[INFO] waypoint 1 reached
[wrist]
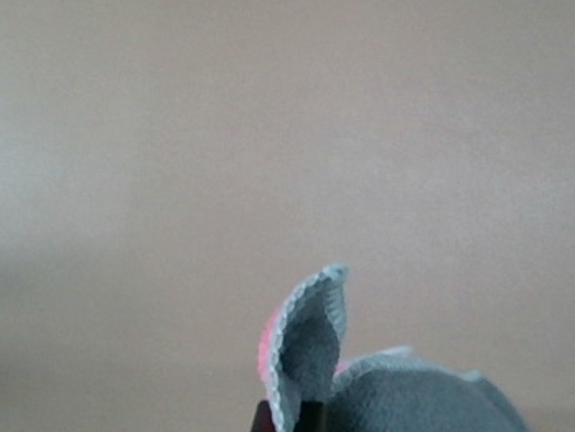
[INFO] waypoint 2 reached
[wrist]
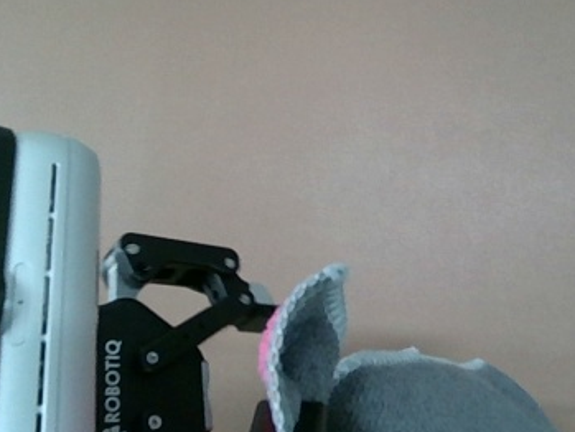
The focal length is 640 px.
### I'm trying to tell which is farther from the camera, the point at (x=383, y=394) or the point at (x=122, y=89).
point at (x=122, y=89)

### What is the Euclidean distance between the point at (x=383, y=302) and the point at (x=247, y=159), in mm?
164

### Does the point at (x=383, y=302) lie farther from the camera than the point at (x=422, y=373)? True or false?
True.

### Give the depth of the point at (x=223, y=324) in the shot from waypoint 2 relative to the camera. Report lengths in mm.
278

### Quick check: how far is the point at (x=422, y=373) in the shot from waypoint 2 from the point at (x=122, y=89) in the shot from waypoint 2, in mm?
485

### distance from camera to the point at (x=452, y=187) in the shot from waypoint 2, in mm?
462

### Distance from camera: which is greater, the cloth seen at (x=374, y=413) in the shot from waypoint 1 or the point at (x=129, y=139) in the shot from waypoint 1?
point at (x=129, y=139) in the shot from waypoint 1

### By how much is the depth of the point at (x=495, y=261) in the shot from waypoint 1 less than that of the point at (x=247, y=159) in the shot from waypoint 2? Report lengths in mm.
94

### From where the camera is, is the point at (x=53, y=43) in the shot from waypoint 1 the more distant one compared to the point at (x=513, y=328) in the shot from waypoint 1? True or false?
True.

